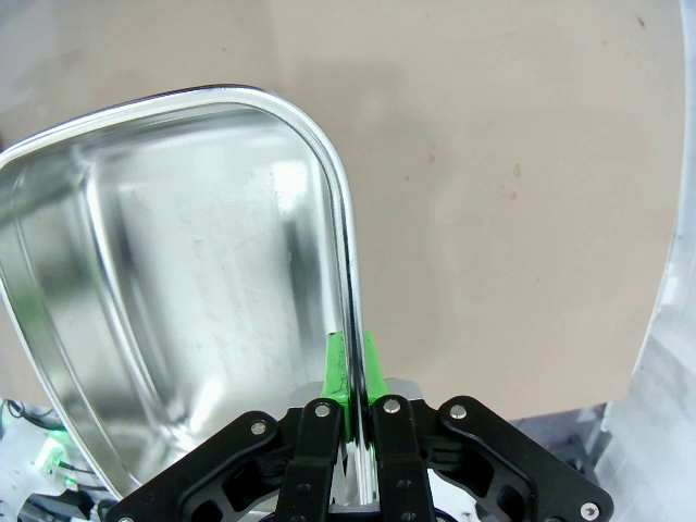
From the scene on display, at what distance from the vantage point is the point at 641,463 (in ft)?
3.60

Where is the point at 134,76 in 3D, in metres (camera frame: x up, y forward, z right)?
(0.166, 0.277, -0.184)

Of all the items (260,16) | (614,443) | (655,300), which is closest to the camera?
(260,16)

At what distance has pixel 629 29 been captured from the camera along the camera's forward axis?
264 millimetres

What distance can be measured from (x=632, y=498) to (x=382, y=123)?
1787 millimetres

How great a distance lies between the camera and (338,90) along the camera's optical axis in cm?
29.2

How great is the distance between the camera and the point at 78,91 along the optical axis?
0.908 ft

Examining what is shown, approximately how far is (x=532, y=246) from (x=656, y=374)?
3.766 feet

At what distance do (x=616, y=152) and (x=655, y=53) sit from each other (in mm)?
127

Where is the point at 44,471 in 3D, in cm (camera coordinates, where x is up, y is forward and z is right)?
(-40.6, 54.7, -61.2)

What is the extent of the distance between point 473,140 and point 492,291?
0.14 meters

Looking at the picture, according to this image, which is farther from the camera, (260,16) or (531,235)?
(531,235)

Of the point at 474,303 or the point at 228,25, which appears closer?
the point at 228,25

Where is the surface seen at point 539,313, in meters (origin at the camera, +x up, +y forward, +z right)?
(-0.045, 0.370, 0.195)

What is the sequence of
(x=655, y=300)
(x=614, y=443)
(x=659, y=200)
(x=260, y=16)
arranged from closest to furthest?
(x=260, y=16) < (x=659, y=200) < (x=655, y=300) < (x=614, y=443)

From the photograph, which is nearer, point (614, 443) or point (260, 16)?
point (260, 16)

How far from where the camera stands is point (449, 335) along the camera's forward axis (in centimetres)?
37.5

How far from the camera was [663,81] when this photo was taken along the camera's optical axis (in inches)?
11.05

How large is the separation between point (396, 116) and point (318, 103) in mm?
63

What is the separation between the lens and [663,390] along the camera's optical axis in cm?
97.1

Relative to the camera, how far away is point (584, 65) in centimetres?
28.1

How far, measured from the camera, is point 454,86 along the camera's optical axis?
29.2 cm

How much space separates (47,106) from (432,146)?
0.36 meters
